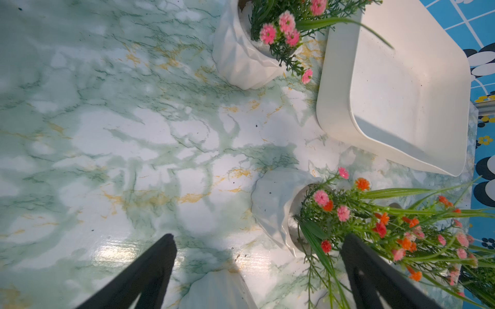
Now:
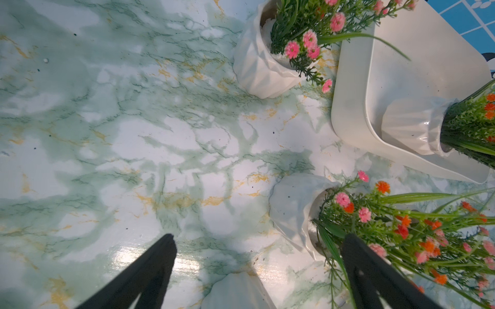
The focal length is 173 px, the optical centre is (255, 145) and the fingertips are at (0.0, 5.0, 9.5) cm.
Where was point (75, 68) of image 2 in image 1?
[22, 49]
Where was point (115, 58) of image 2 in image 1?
[73, 39]
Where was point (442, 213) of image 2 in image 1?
[419, 208]
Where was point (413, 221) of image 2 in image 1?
[391, 217]
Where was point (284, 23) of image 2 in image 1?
[263, 6]
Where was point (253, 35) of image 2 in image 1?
[230, 18]
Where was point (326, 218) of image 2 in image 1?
[306, 215]
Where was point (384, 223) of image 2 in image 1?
[363, 220]
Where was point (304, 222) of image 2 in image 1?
[284, 219]
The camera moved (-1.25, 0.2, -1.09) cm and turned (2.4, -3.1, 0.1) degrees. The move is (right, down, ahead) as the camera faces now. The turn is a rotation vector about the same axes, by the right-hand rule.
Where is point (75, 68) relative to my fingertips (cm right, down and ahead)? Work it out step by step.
Match in image 1: (22, 49)
Lens distortion: small
Without the rotation = (22, 49) rotated by (-2.4, 3.1, -0.1) degrees = (51, 65)
Shift in x = 51 - 75 = -24 px
Pixels from centre = 51 - 255 = -204 px
Depth = (focal length · move right - pixels from centre · move ahead) / shift = (173 · (-1.25) - (-204) · (-1.09)) / (-24) = (-216.25 - 222.36) / (-24) = -438.61 / (-24) = 18.3 cm
Right of the camera ≈ -19.2 cm
Down from the camera ≈ -7.6 cm
Offset = (right, down, depth) - fingertips = (-19.2, -7.6, 18.3) - (0.0, 5.0, 9.5) = (-19.2, -12.6, 8.8) cm
Would the fingertips close on that exact spot? no
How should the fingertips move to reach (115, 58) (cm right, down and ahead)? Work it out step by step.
Match in image 1: (73, 39)
Lens distortion: small
Without the rotation = (73, 39) rotated by (-2.4, 3.1, -0.1) degrees = (95, 54)
Shift in x = 95 - 115 = -20 px
Pixels from centre = 95 - 255 = -160 px
Depth = (focal length · move right - pixels from centre · move ahead) / shift = (173 · (-1.25) - (-160) · (-1.09)) / (-20) = (-216.25 - 174.4) / (-20) = -390.65 / (-20) = 19.5 cm
Right of the camera ≈ -15.9 cm
Down from the camera ≈ -9.2 cm
Offset = (right, down, depth) - fingertips = (-15.9, -9.2, 19.5) - (0.0, 5.0, 9.5) = (-15.9, -14.2, 10.0) cm
Would the fingertips close on that exact spot? no
